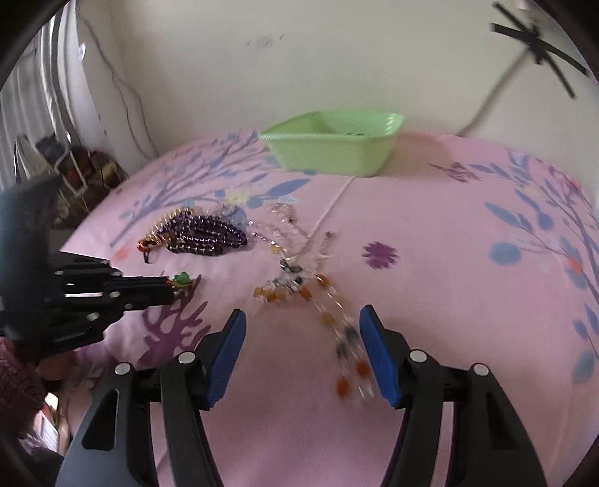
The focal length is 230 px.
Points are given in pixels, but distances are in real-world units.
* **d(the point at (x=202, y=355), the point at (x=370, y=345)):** 7.2 centimeters.
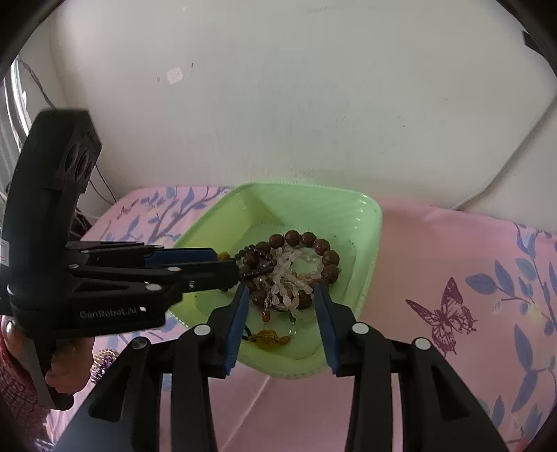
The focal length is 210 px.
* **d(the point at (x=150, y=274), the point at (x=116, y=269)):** 2.2 centimeters.
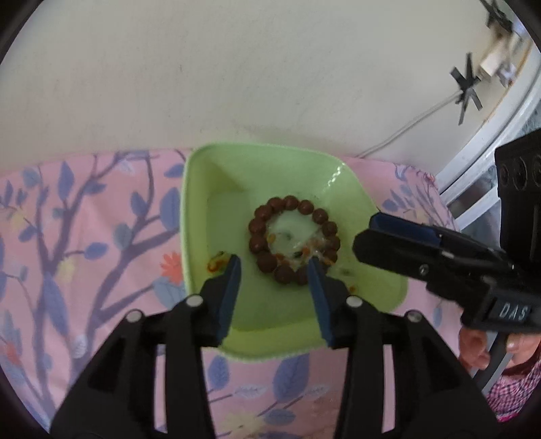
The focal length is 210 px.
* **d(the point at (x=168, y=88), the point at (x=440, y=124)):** 44.8 centimeters.
